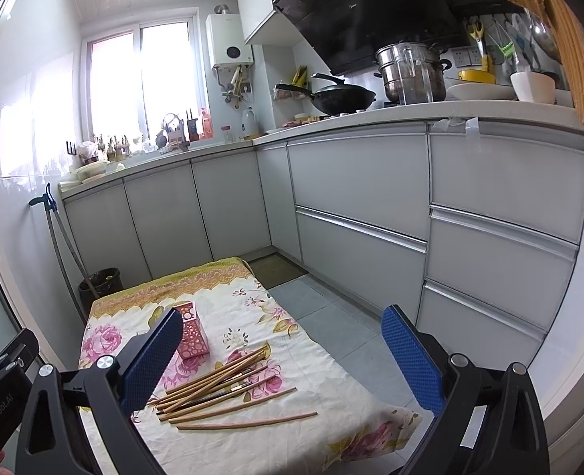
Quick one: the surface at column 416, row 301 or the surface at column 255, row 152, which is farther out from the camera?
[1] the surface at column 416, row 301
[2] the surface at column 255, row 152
[2]
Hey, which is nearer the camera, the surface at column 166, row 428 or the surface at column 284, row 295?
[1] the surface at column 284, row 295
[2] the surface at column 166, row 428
[2]
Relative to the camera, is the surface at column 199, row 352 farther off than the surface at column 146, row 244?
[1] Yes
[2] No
[2]
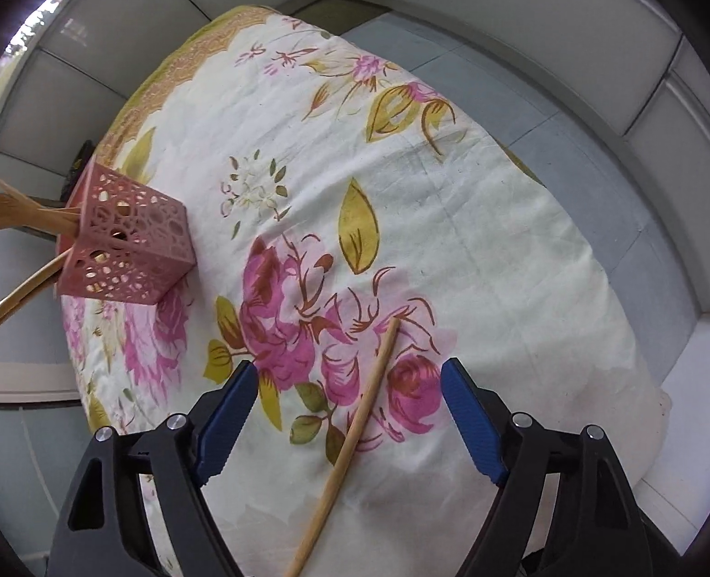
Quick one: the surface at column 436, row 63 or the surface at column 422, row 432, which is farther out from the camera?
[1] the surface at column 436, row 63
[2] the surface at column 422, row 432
[1]
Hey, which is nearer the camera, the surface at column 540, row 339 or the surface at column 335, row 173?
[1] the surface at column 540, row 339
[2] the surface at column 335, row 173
[1]
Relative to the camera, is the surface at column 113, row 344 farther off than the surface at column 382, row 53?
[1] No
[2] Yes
[1]
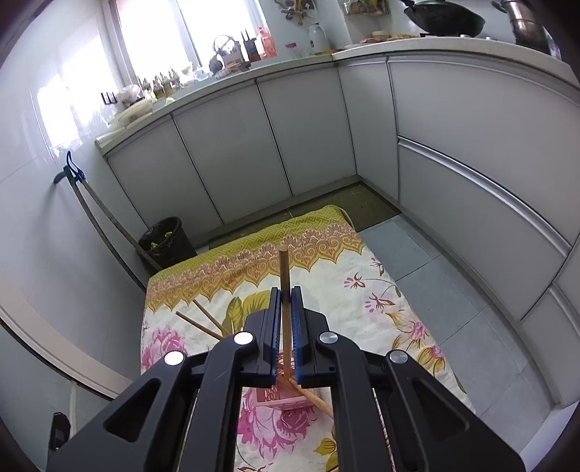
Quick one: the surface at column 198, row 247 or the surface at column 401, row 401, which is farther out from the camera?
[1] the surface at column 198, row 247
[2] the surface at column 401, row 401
[1]
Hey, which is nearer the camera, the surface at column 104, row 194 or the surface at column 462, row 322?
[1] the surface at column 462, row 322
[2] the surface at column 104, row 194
[1]
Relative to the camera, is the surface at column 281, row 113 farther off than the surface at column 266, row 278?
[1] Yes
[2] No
[1]
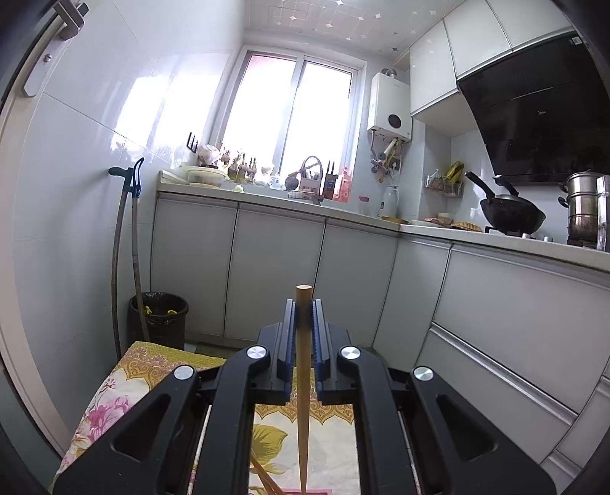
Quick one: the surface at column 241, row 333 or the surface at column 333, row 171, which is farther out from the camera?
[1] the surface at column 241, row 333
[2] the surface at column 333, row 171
[2]
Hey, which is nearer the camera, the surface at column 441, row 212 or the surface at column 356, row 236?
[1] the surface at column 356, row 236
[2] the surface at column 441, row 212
[1]
